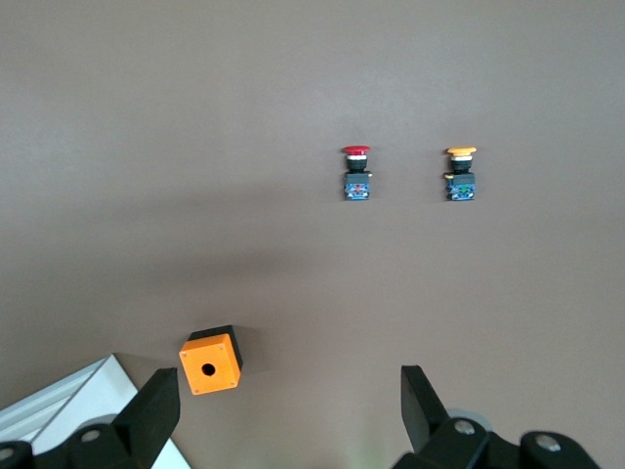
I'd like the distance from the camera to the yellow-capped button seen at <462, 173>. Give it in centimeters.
The camera is 54.8 cm from the yellow-capped button seen at <462, 173>.

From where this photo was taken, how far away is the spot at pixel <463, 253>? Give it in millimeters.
I'd estimate 601 mm.

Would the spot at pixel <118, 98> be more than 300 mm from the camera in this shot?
Yes.

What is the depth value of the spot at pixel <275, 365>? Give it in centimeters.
It's about 64.5 cm away.

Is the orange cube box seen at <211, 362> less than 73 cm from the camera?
Yes.

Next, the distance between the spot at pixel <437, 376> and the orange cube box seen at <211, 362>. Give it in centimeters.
My estimate is 38.3 cm.

